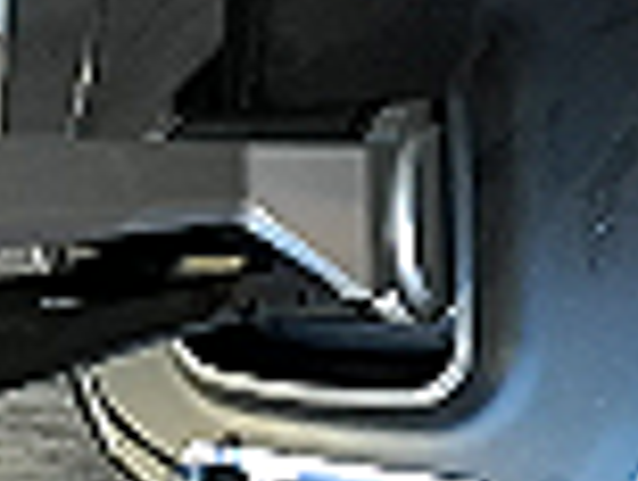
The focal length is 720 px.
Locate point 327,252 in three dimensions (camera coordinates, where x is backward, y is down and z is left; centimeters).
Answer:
(-32.4, 0.5, -0.5)

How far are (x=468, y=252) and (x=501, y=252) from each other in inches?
1.02

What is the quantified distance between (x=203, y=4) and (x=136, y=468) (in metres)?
0.332

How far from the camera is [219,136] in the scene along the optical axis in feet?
1.377

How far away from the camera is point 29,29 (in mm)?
630

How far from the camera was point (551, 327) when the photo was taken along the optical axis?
15.35 inches

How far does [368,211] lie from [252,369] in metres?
0.184

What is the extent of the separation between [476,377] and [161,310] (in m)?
0.205

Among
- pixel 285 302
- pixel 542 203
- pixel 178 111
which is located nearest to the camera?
pixel 285 302

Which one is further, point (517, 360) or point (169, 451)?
point (169, 451)

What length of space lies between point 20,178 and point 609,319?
0.950 ft

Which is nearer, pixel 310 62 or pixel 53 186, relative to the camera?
pixel 53 186

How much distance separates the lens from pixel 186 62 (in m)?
0.541

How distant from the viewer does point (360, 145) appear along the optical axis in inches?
13.48

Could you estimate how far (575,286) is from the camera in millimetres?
383

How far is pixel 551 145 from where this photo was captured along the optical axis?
39.3cm

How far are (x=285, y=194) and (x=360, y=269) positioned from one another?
5.4cm

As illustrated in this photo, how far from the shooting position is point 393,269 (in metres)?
0.360

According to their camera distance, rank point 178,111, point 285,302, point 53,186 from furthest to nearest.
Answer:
point 178,111
point 285,302
point 53,186

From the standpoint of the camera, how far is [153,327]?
273 mm

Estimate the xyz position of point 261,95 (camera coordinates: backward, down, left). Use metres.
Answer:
(-0.533, -0.104, 0.040)

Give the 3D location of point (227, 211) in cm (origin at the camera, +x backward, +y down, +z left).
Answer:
(-29.0, -1.1, 3.4)

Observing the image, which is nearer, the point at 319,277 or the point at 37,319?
the point at 37,319
